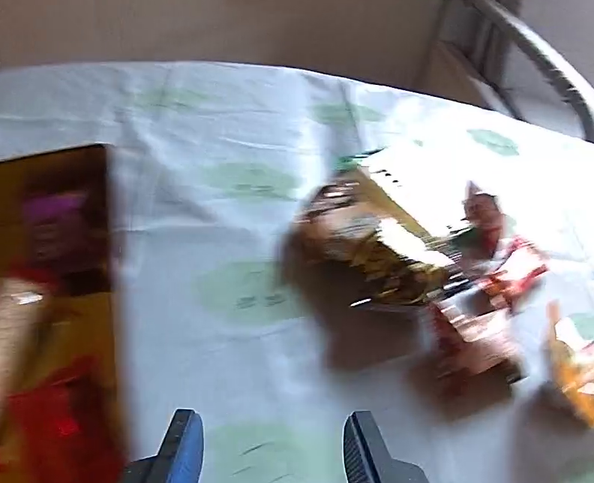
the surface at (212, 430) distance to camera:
19.9 centimeters
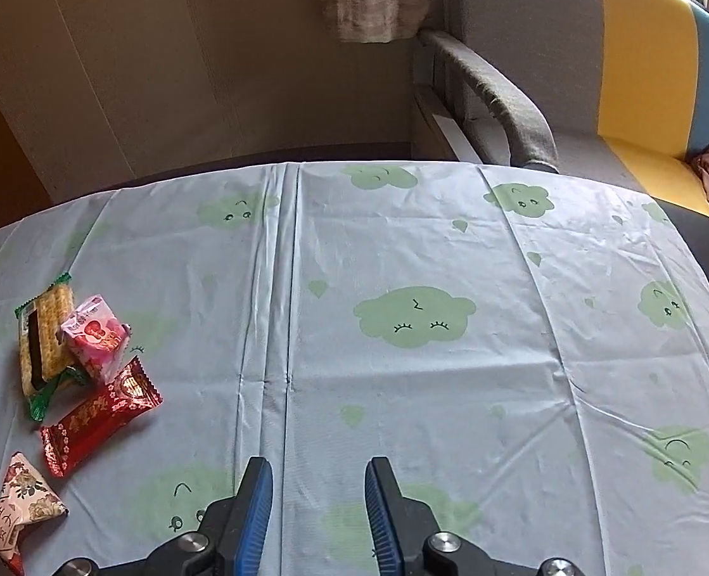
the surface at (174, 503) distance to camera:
15.5 centimeters
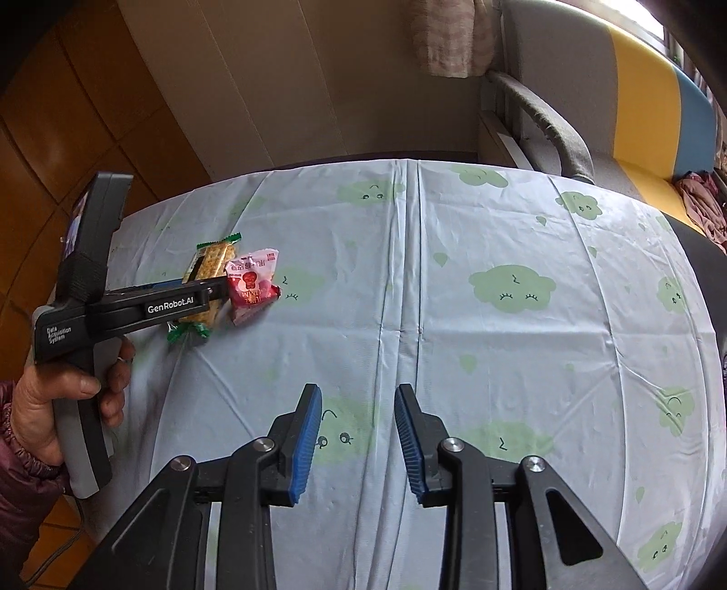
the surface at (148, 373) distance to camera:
21.0 centimeters
